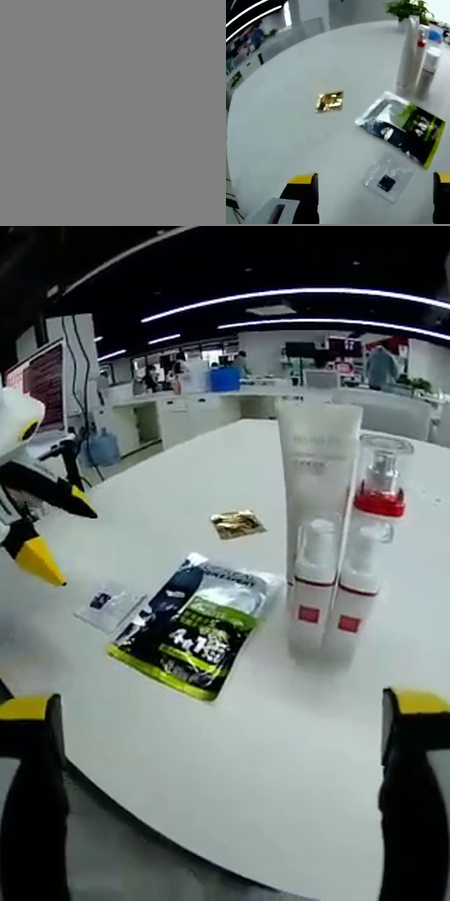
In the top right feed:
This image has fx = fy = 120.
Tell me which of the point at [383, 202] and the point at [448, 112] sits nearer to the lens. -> the point at [383, 202]
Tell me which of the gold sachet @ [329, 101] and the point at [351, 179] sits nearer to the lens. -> the point at [351, 179]
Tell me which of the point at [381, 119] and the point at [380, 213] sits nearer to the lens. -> the point at [380, 213]
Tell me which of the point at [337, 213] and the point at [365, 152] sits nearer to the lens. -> the point at [337, 213]
